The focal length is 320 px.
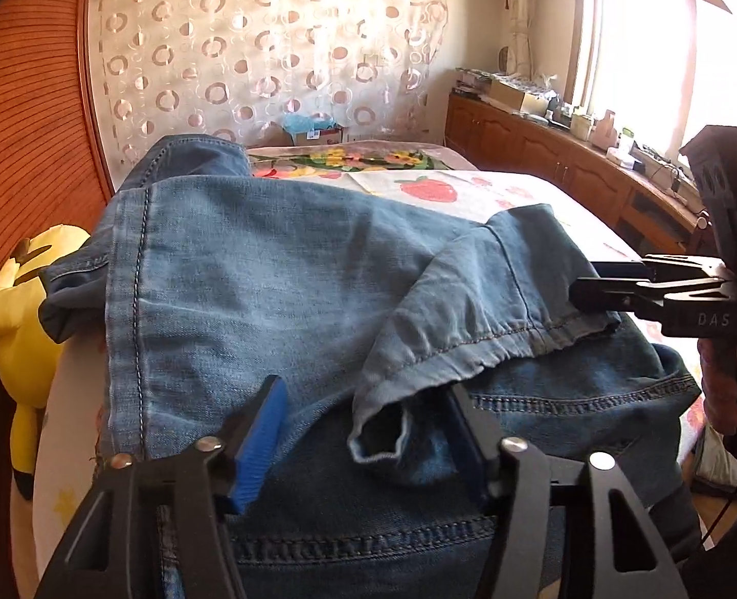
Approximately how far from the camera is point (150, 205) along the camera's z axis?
0.400 feet

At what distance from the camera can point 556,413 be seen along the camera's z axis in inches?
4.85

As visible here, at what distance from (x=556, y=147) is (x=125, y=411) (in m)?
1.739

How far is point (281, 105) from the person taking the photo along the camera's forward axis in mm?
1645

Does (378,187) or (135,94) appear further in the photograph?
(135,94)

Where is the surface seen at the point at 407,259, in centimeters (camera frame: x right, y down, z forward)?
(2.1, -2.1, 16.8)

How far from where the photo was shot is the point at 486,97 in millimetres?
1606

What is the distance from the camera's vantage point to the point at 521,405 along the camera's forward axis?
0.412 feet

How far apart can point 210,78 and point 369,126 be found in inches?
42.51

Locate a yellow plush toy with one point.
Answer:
(26, 321)

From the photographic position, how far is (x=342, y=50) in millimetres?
1510

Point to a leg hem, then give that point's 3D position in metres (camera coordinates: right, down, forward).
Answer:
(377, 444), at (0.003, 0.053, 0.108)

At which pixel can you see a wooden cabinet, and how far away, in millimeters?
(548,152), 1298 millimeters

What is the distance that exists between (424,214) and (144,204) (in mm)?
171

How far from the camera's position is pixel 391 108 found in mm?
1839

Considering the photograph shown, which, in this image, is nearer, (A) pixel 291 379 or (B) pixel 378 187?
(A) pixel 291 379

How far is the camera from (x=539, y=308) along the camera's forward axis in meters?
0.150

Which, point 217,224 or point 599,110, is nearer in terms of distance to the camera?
point 217,224

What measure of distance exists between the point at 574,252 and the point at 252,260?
178 millimetres

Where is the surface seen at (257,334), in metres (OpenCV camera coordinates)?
(-0.046, 0.014, 0.126)
